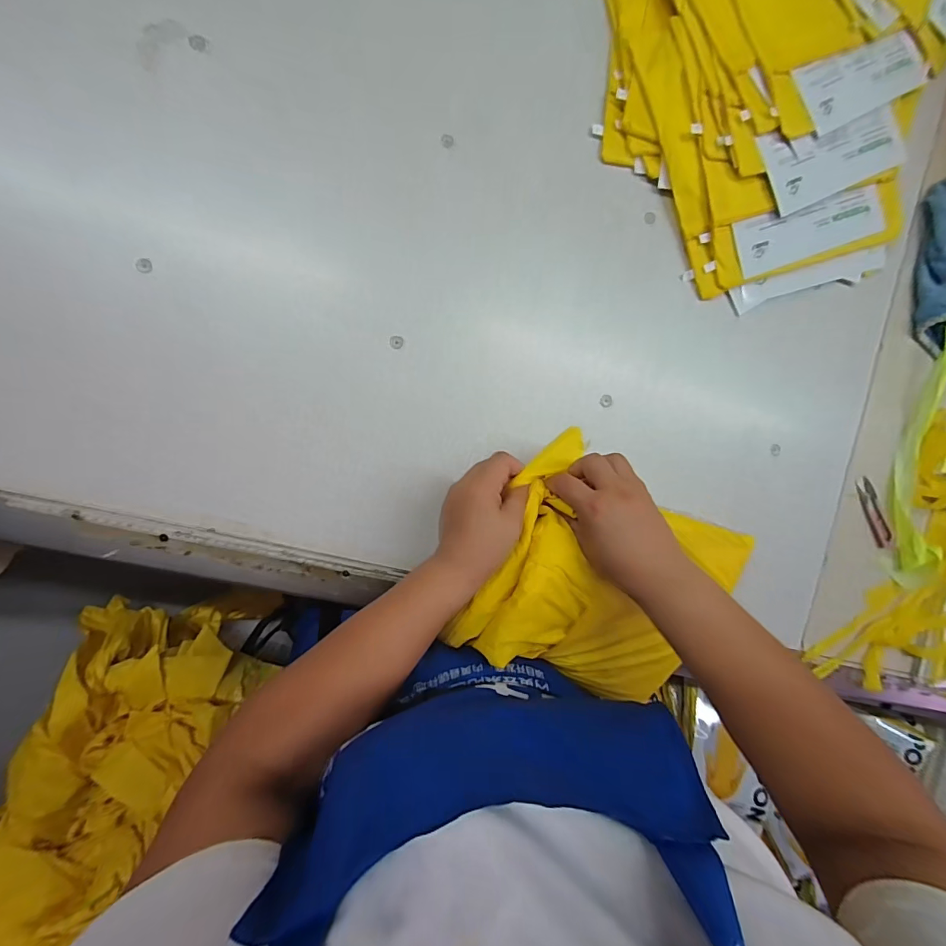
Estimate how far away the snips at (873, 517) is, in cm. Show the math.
Opposite edges: (860, 478), (887, 548)
True size ≈ 10.1 cm
Size in the image = sqrt((887 - 860)^2 + (548 - 478)^2) = 75 px
Focal length ≈ 430 px
Distance = focal length * true size / size in the image = 430 * 10.1 / 75 = 57.9 cm
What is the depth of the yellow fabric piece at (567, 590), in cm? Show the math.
Opposite edges: (580, 429), (444, 644)
True size ≈ 24.7 cm
Size in the image = sqrt((580 - 444)^2 + (644 - 429)^2) = 254 px
Distance = focal length * true size / size in the image = 430 * 24.7 / 254 = 41.8 cm
